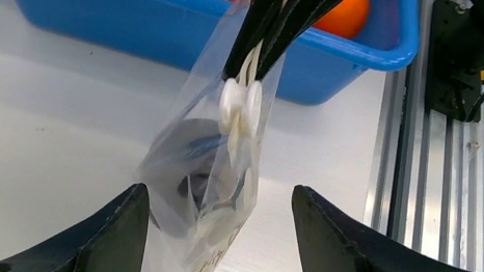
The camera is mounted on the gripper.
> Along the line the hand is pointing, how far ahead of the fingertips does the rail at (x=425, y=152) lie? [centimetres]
Roughly 20.9 cm
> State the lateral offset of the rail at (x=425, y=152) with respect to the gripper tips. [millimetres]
223 mm right
